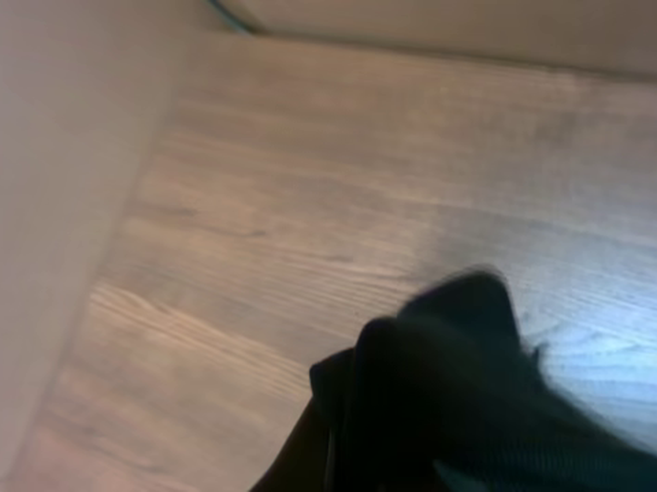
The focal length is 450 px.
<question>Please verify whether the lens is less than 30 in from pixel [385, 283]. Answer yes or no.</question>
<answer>yes</answer>
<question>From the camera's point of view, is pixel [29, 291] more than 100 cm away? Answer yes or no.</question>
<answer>no</answer>
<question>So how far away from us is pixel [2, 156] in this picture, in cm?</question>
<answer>45.7 cm</answer>
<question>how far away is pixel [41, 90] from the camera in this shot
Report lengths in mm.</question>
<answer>473 mm</answer>
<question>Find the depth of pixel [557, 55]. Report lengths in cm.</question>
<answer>43.2 cm</answer>
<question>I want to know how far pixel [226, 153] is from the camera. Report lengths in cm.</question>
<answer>57.2 cm</answer>
